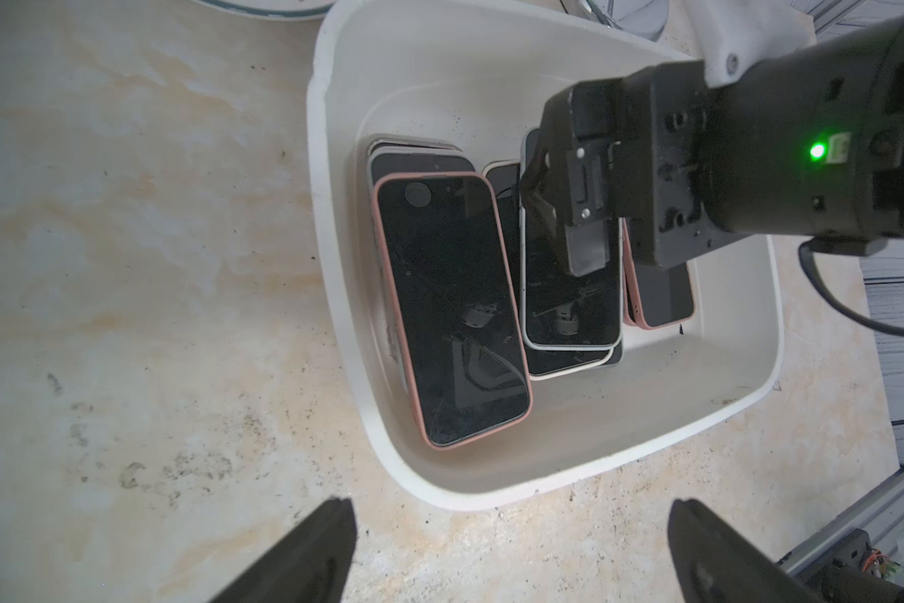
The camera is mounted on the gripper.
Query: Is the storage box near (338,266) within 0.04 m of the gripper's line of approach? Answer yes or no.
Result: no
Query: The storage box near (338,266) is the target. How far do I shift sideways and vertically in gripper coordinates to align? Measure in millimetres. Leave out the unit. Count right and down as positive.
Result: (-74, -35)
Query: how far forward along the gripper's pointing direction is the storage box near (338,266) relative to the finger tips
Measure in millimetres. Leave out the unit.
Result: 87
